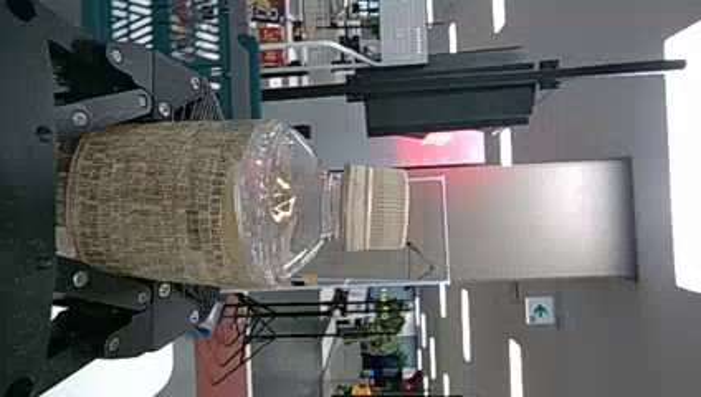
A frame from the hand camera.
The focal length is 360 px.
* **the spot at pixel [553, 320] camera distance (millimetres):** 3083
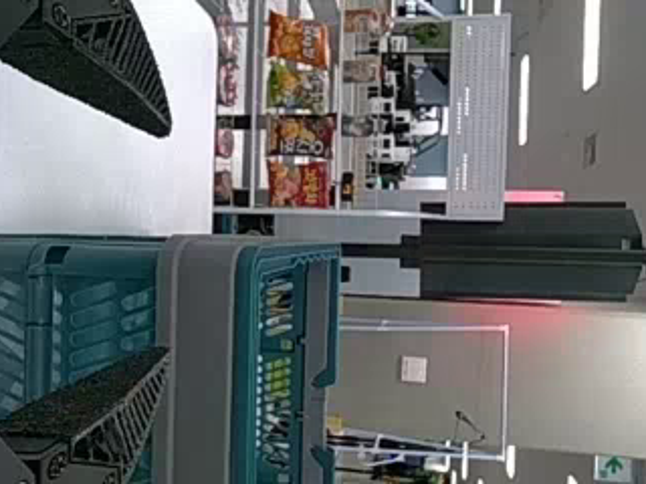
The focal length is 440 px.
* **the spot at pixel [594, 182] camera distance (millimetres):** 3739
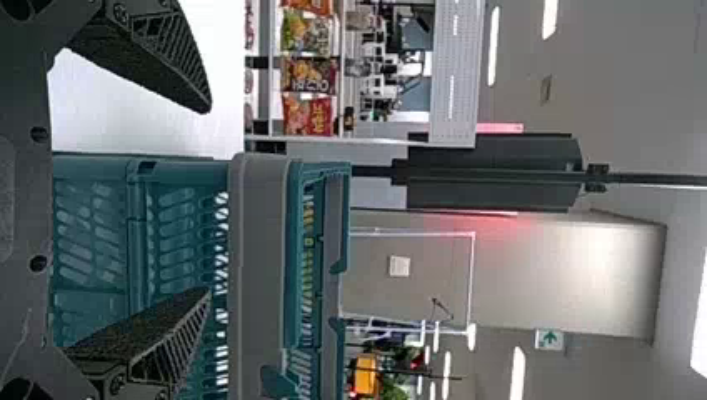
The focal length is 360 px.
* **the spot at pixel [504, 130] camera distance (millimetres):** 2093
